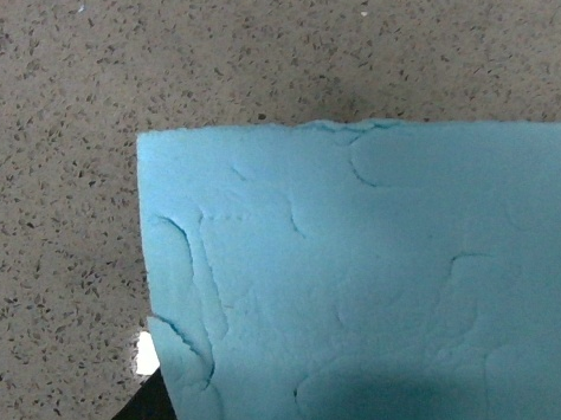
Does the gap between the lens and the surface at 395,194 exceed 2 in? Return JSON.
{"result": true}
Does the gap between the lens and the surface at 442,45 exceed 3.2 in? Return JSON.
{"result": true}
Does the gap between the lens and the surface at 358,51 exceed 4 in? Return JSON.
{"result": true}
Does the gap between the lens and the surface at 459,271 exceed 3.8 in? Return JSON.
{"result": false}
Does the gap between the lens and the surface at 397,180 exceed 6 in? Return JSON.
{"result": false}
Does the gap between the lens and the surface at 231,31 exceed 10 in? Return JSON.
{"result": false}
